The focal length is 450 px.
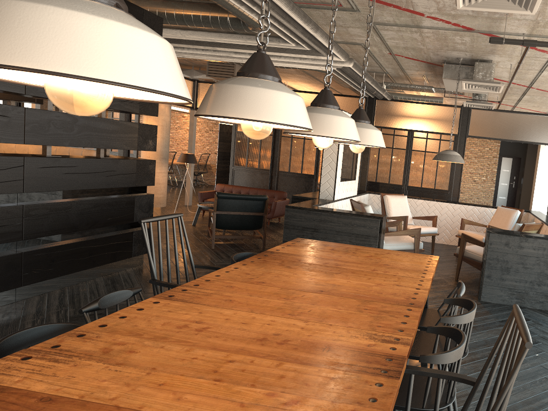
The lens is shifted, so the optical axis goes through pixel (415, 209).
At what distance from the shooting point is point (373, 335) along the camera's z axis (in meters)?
1.78

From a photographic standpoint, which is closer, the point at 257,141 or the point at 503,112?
the point at 503,112

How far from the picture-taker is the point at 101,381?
1243 mm

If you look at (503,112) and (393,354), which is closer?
(393,354)

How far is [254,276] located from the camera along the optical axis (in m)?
2.39

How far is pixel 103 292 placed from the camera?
13.4 feet

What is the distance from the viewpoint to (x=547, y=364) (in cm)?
358

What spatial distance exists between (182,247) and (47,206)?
202cm

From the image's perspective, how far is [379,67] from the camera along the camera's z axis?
7929 mm

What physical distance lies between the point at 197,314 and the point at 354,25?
4.67 m

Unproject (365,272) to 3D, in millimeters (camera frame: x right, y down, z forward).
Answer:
(-305, 384, 2731)

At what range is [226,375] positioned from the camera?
1347 millimetres

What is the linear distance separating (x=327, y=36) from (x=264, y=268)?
3274mm

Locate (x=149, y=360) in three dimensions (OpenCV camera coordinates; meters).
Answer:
(-0.83, 0.47, 1.39)

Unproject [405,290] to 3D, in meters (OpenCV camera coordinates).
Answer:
(-0.05, 0.44, 2.44)

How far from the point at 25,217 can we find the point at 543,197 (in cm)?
1119

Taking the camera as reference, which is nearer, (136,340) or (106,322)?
(136,340)

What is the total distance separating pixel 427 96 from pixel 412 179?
6.19ft

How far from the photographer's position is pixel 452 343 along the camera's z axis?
8.55 feet

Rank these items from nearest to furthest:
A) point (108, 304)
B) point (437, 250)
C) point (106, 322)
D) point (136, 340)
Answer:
point (136, 340), point (106, 322), point (108, 304), point (437, 250)

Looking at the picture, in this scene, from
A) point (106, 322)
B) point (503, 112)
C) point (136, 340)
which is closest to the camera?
point (136, 340)

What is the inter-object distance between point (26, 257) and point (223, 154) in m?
12.2

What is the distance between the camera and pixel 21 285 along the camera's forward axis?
3.63 meters
